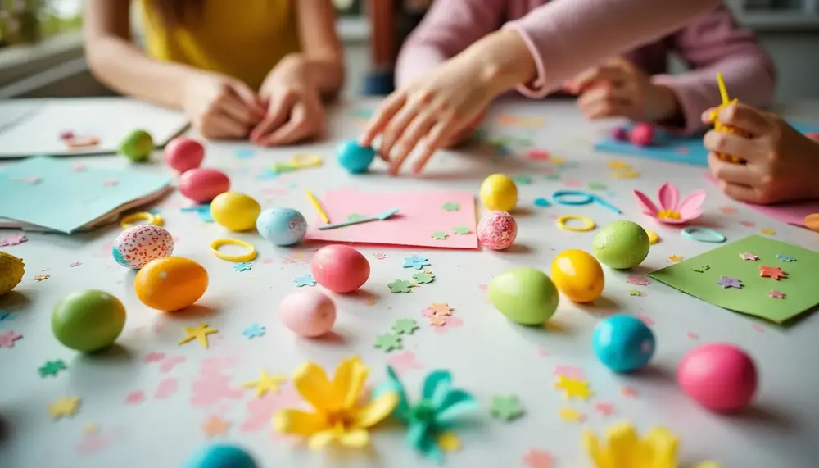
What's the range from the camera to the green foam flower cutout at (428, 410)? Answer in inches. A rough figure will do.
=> It's 18 inches away.
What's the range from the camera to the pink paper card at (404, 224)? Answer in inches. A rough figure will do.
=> It's 27 inches away.
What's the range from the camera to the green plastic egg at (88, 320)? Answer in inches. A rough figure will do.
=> It's 20 inches away.
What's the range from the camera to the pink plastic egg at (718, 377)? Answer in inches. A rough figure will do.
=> It's 18 inches away.
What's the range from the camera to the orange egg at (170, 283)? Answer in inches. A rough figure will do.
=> It's 21 inches away.
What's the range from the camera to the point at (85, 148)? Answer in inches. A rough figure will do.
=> It's 35 inches away.
